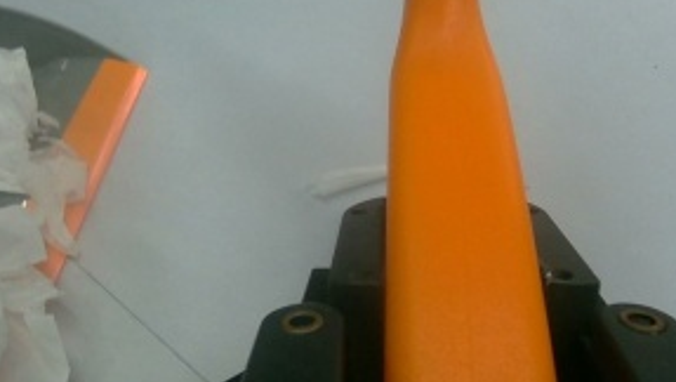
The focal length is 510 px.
Locate an orange handle and estimate the distance from the camera (inches). Answer in JSON.
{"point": [462, 284], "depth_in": 3}
Does the photo show a small white scrap? Answer in JSON.
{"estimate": true}
Where along the depth axis is the spot at pixel (64,53), counting from the camera? Give it in inches. Round it. Answer in JSON.
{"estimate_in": 9}
